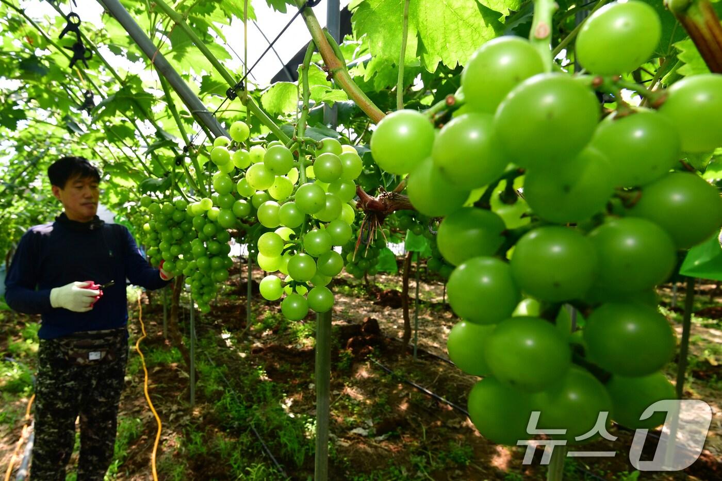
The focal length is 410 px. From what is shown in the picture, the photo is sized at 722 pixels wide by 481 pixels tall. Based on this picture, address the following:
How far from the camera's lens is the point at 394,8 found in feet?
3.82

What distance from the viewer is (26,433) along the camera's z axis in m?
4.09

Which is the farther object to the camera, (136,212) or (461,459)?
(136,212)

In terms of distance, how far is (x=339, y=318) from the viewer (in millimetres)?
8164

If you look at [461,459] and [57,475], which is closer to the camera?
[57,475]

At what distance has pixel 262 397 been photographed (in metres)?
4.85

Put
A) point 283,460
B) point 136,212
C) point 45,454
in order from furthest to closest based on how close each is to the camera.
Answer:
point 136,212 → point 283,460 → point 45,454

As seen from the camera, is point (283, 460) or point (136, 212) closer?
point (283, 460)

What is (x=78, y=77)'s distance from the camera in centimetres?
322

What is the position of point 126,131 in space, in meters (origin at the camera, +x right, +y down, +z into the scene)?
(-2.00, -0.93, 3.47)

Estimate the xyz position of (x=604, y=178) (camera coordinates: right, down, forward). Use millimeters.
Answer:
(232, -59, 389)

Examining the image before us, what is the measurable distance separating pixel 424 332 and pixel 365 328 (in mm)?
1417

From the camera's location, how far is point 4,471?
3.64 m

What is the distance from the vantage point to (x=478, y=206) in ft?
1.60

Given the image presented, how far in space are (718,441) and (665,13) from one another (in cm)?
512

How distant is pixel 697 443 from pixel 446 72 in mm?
4975

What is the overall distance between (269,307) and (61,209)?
18.9 feet

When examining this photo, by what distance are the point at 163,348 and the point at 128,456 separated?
2.66m

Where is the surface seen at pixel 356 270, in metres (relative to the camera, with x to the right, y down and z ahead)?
(-0.03, 0.16, 2.18)

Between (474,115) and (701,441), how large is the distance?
5.74 metres

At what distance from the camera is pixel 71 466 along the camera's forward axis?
11.8 ft

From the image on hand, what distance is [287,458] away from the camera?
3846 mm

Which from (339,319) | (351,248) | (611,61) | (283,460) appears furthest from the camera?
(339,319)
